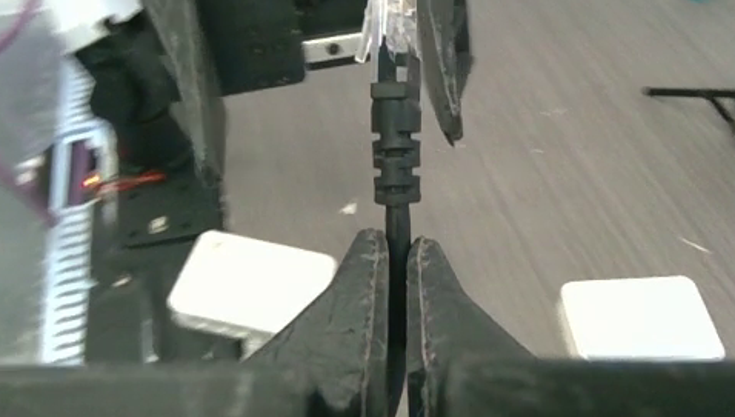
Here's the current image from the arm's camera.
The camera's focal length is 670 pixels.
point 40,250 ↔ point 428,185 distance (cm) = 31
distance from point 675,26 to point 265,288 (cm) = 56
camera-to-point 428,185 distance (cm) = 57
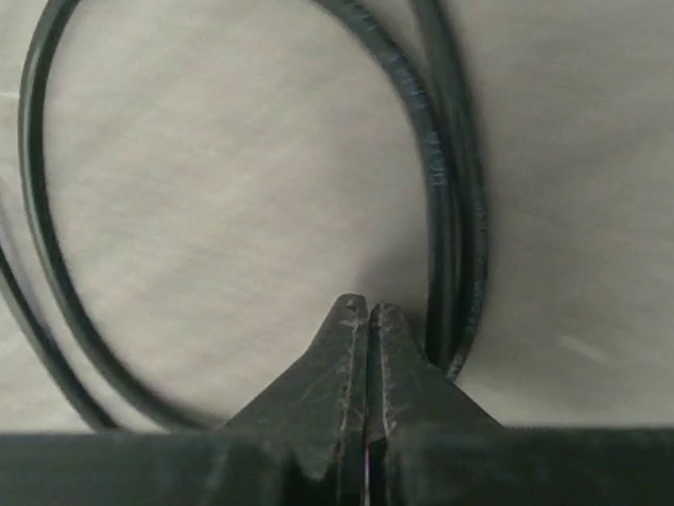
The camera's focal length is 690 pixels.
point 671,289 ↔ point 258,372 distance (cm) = 10
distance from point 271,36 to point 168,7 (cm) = 3
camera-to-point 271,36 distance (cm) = 15
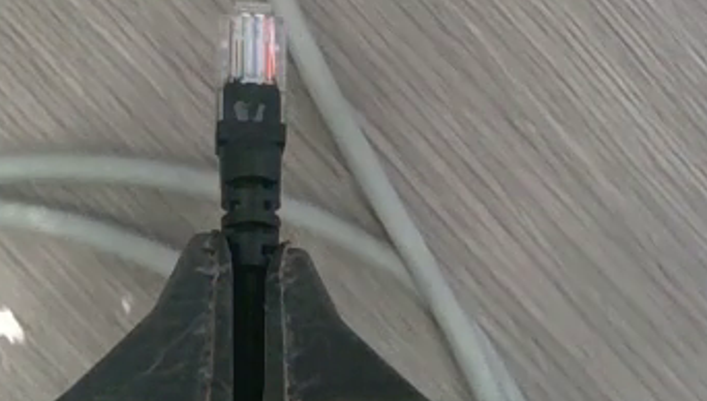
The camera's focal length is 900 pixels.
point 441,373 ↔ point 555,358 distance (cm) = 3
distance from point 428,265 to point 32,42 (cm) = 10
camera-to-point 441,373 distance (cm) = 22
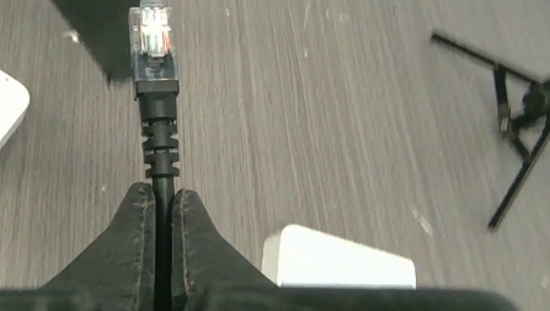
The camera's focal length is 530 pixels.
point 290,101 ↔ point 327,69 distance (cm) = 5
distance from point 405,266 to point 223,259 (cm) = 30
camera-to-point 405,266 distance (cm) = 38
